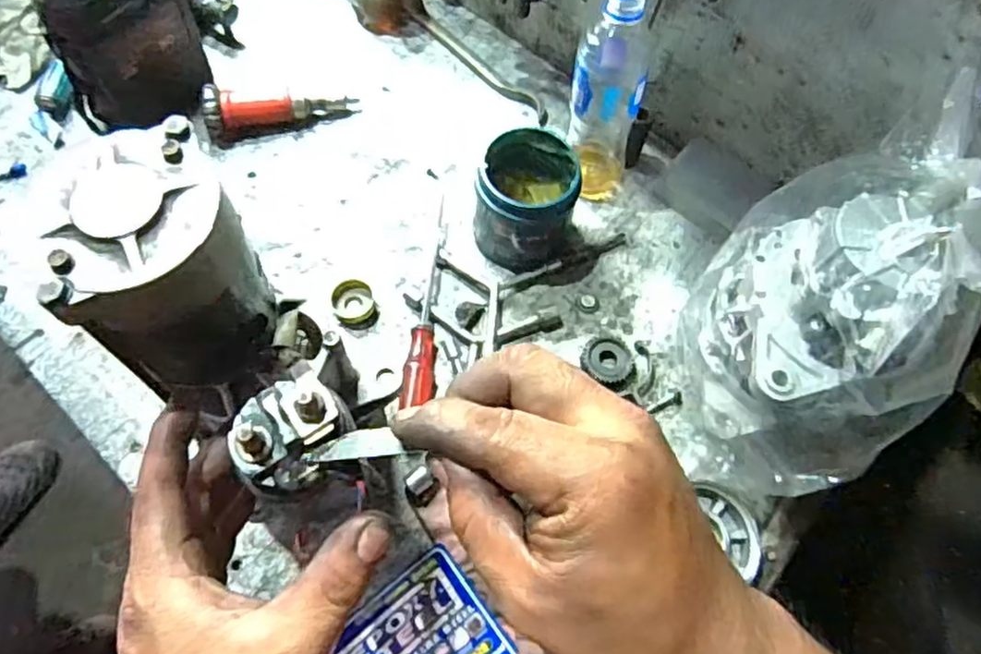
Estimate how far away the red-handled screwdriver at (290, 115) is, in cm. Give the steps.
Edge pixels: (202, 98), (357, 111)
Real size parallel to the image plane ≈ 15.9 cm
Apparent size = √((357 - 202)² + (111 - 98)²) = 156 px
Focal length ≈ 680 px
Distance from the camera = focal length × real size / apparent size = 680 × 15.9 / 156 = 69.3 cm
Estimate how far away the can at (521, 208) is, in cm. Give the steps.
Edge pixels: (526, 127), (526, 271)
Real size parallel to the image plane ≈ 13.0 cm
Apparent size = 271 - 127 = 144 px
Distance from the camera = focal length × real size / apparent size = 680 × 13.0 / 144 = 61.4 cm
